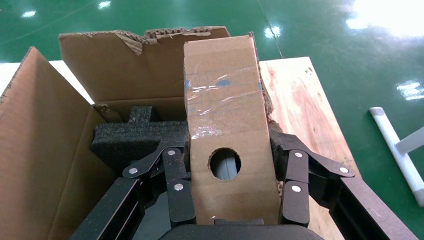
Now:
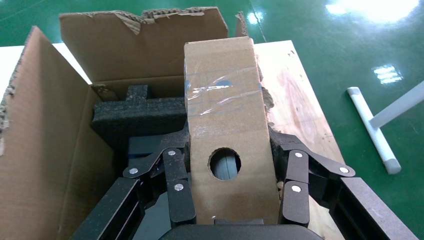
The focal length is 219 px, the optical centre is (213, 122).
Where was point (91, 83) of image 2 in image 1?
[93, 103]
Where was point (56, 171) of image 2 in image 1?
[43, 202]
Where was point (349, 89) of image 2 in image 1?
[371, 109]
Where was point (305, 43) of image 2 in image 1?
[324, 59]
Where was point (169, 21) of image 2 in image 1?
[172, 41]
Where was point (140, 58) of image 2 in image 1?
[144, 79]
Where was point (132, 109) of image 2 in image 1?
[133, 133]
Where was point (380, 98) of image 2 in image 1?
[407, 120]
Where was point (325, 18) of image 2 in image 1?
[345, 34]
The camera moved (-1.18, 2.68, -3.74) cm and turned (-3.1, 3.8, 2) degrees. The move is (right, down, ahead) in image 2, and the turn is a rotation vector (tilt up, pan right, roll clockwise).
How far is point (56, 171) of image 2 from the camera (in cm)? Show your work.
Same point in image 1: (43, 202)
Lens distortion: small
Without the rotation = (43, 202) rotated by (3.1, -3.8, -2) degrees = (25, 199)
Shift in x = 25 - 56 = -31 px
Pixels from centre = 25 - 213 = -188 px
Depth = (focal length * move right - pixels from centre * move ahead) / shift = (219 * (-1.18) - (-188) * (-3.74)) / (-31) = (-258.42 - 703.12) / (-31) = -961.54 / (-31) = 31.0 cm
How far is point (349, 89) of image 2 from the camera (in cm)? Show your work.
Same point in image 1: (371, 109)
Lens distortion: small
Without the rotation = (371, 109) rotated by (3.1, -3.8, -2) degrees = (350, 93)
Shift in y = 93 - 89 = 4 px, too small to triangulate
Estimated depth: about 123.0 cm
